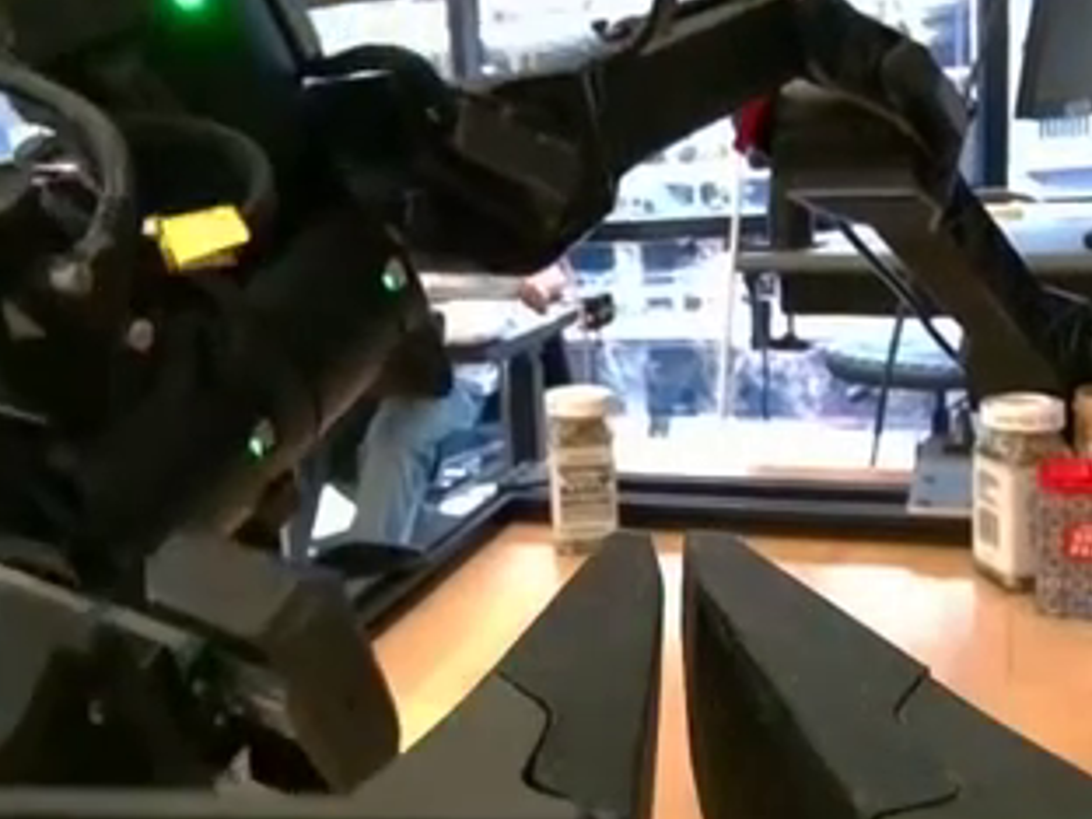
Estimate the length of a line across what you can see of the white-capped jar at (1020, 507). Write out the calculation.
True size ~ 11.2 cm
Endpoints: (1020, 393), (1020, 589)
Size in pixels = 589 - 393 = 196 px
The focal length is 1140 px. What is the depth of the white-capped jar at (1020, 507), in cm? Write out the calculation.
Depth = focal length * true size / size in pixels = 1140 * 11.2 / 196 = 65.1 cm
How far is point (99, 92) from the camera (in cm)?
24.8
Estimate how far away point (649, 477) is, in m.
0.86
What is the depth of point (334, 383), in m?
0.29
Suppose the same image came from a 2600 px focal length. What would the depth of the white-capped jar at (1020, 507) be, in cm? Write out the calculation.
Depth = focal length * true size / size in pixels = 2600 * 11.2 / 196 = 148.6 cm
